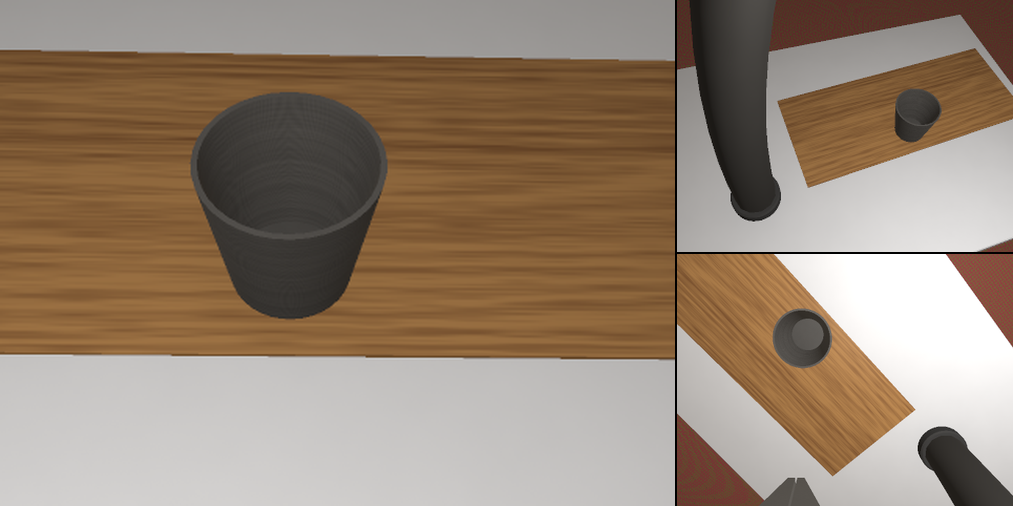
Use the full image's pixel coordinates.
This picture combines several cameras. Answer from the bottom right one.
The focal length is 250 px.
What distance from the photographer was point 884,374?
19.32 inches

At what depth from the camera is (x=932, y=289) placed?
0.45 metres

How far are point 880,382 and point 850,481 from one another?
223 mm

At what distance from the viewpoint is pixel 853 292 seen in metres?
0.45

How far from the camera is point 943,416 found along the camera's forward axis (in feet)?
1.70

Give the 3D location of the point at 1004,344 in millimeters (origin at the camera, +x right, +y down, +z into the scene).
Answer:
(291, -65, 485)

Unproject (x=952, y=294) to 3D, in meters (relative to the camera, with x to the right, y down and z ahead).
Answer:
(0.190, -0.153, 0.457)

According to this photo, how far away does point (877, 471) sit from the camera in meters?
0.54

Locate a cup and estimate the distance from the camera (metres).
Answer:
[802,338], 0.461 metres

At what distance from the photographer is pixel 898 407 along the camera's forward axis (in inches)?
19.96

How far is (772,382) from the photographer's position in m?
0.48

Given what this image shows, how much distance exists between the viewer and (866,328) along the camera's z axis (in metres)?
0.47
